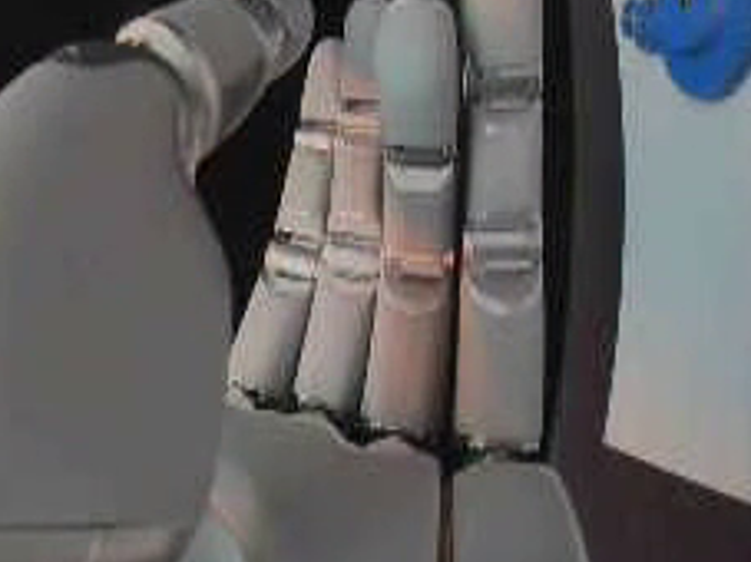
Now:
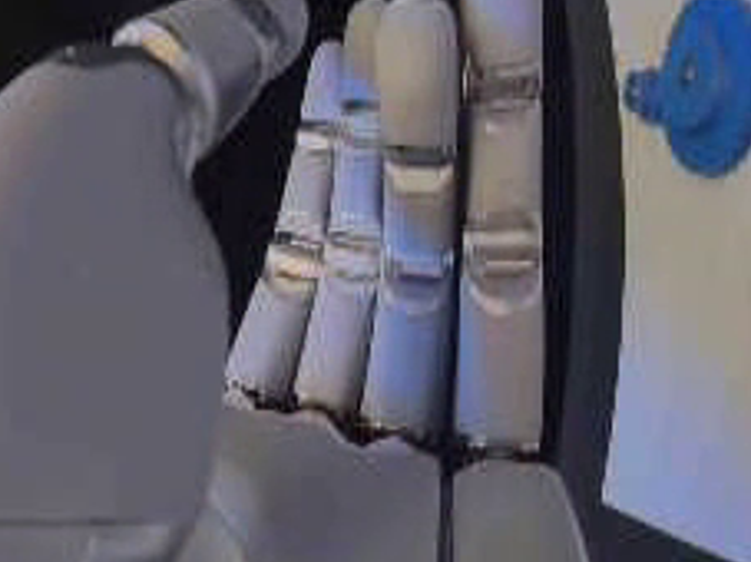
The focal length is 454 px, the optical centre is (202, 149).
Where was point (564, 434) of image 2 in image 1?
[565, 379]
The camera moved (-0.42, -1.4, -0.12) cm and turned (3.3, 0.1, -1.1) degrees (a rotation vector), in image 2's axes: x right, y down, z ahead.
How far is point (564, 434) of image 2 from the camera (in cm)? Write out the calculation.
In image 1: (565, 379)
Lens distortion: too large to triangulate
Estimated depth ≈ 22.4 cm
